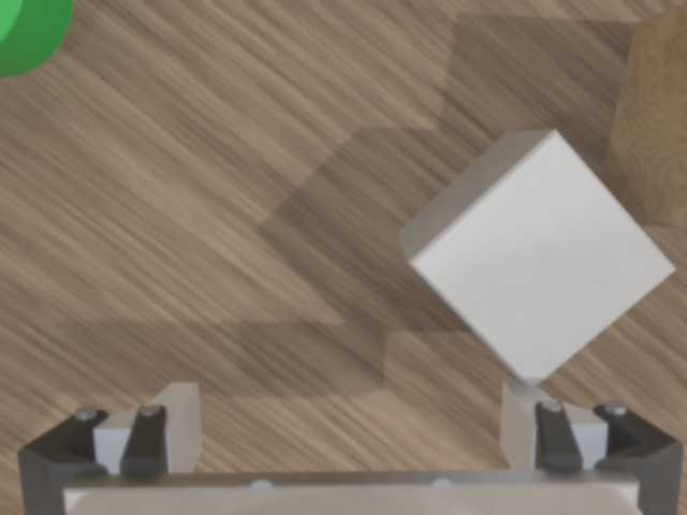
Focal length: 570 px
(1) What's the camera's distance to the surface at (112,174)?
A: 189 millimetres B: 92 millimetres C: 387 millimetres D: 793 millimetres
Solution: A
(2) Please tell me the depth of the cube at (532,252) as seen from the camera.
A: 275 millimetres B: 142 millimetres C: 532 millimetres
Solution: B
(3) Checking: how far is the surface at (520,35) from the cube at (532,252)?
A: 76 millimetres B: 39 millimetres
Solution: A
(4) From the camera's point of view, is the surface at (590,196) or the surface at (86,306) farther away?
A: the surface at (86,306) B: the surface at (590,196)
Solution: A
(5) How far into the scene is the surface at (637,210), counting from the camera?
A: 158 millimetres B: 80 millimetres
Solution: A
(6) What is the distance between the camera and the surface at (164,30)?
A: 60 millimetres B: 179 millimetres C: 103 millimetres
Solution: B
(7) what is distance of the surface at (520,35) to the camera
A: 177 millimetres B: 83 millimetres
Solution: A
